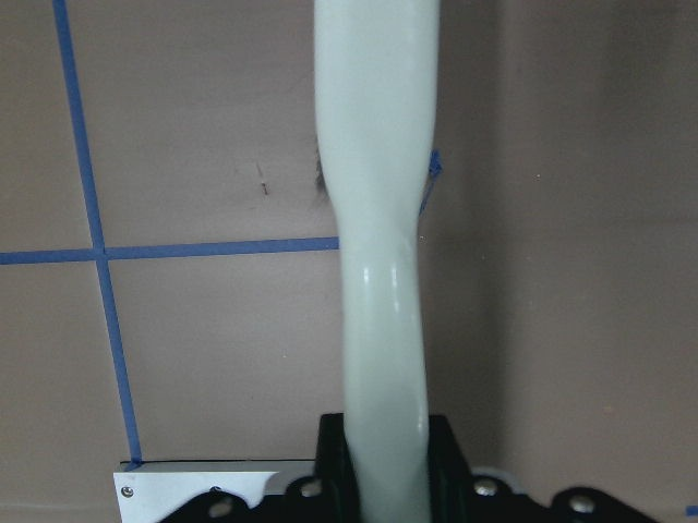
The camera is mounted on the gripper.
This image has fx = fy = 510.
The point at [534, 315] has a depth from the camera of 397 mm.
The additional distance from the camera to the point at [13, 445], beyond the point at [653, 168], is 90 mm.
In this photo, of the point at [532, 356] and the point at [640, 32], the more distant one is the point at [532, 356].
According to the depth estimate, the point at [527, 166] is 372 mm from the camera.
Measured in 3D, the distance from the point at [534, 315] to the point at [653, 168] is 137 mm.
